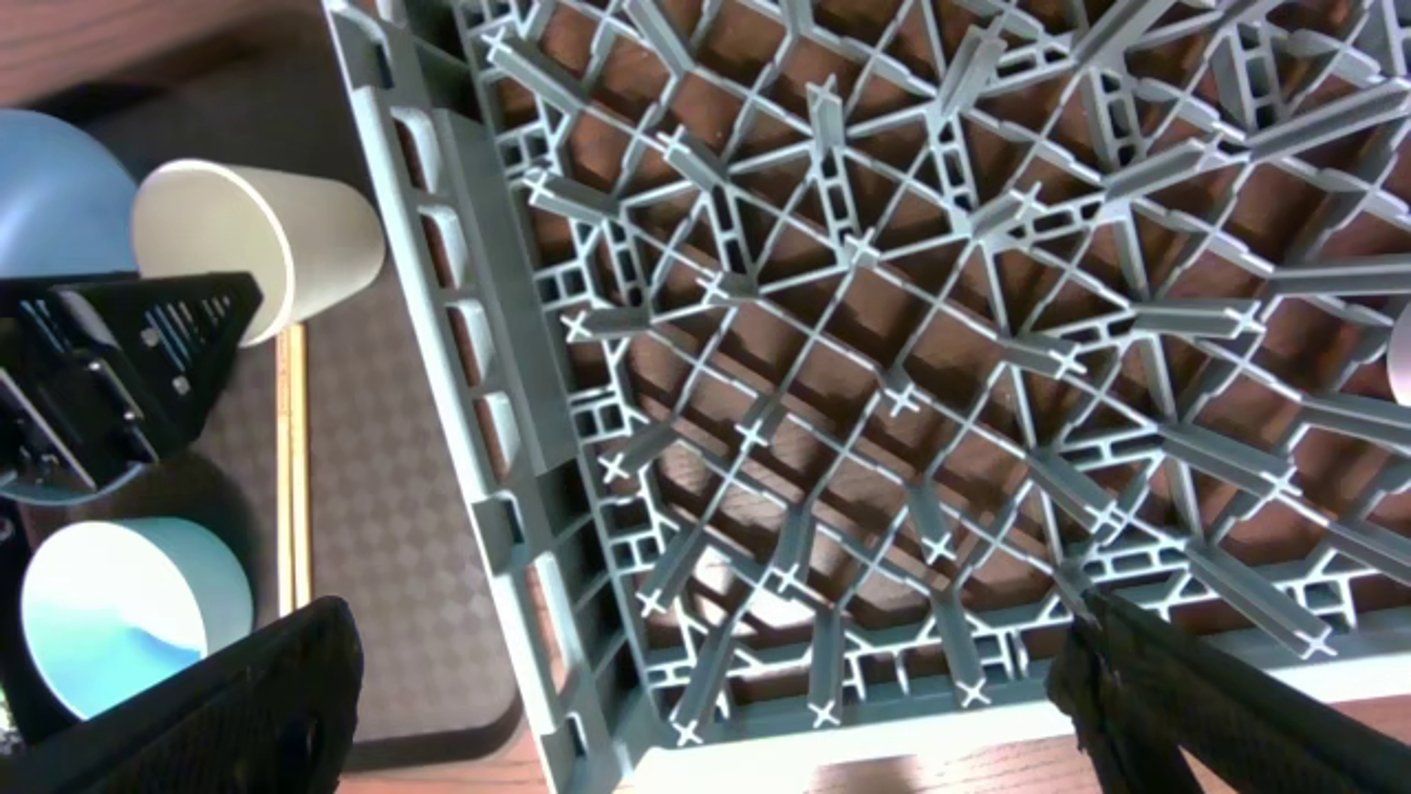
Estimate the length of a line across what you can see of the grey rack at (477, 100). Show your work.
Real size ~ 37.0 cm
Edge pixels: (435, 395), (1385, 395)
Apparent size = 1385 - 435 = 950 px
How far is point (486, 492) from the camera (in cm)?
27.3
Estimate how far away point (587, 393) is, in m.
0.345
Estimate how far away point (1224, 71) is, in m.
0.278
